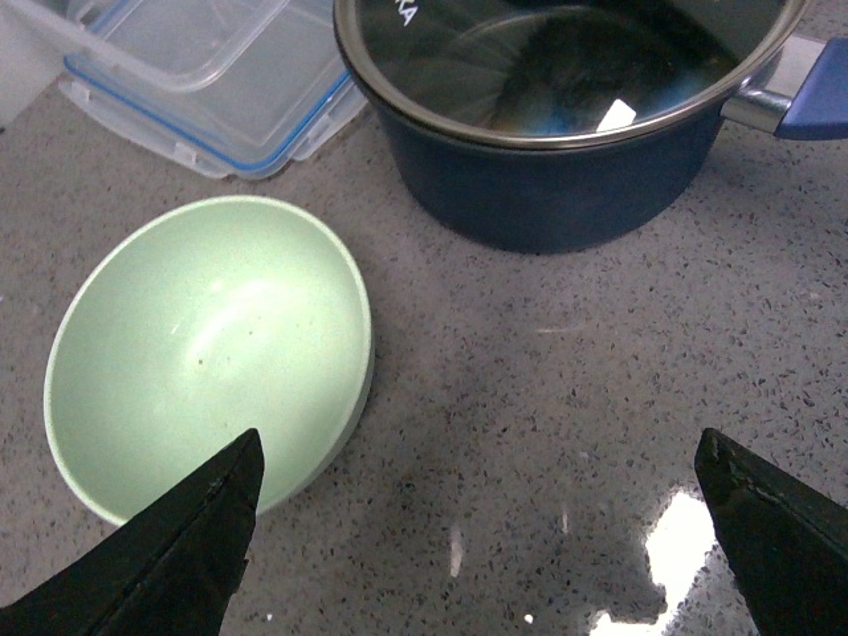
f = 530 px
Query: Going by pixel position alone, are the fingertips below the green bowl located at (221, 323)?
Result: yes
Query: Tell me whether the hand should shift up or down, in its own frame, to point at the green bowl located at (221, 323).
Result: down
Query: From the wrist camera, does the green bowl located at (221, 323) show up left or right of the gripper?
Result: left
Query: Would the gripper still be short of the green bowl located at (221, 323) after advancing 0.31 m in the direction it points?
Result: no
